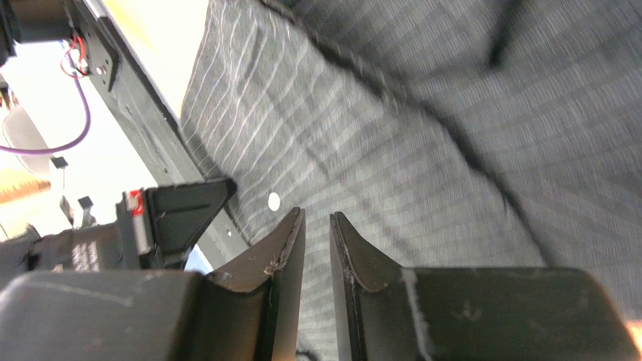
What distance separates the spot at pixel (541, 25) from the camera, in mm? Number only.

136

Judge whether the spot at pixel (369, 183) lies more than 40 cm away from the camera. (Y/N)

N

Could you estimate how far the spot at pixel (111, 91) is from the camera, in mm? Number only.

431

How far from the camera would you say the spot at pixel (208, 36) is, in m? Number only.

0.270

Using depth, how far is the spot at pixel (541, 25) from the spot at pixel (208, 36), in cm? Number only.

23.6

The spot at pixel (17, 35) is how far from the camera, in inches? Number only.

14.5

